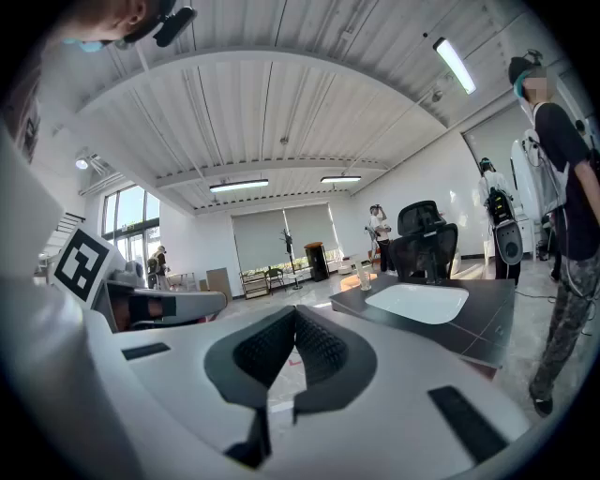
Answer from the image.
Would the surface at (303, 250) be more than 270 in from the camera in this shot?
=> No
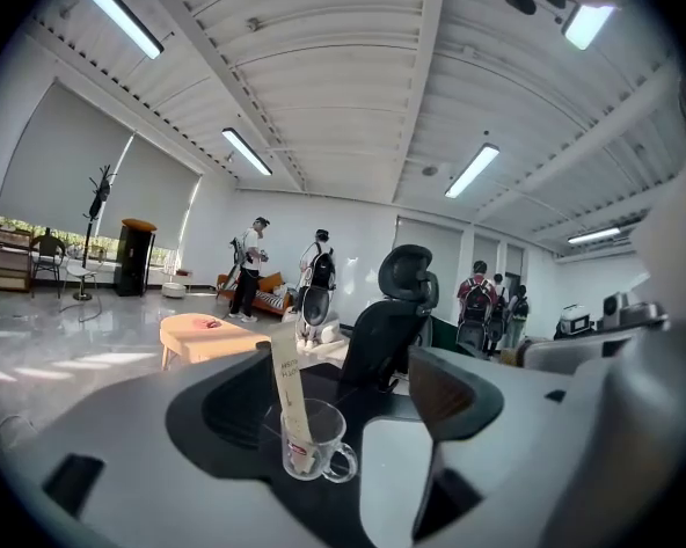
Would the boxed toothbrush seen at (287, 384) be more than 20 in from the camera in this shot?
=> No
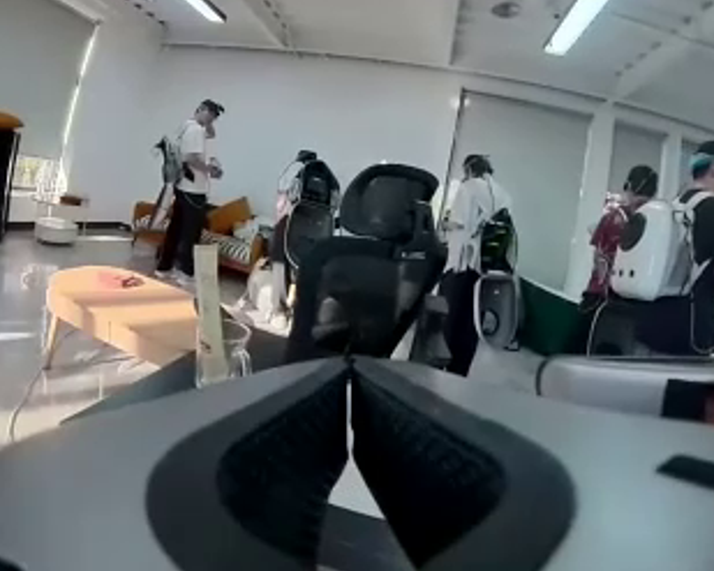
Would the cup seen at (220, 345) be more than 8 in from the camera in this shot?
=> Yes
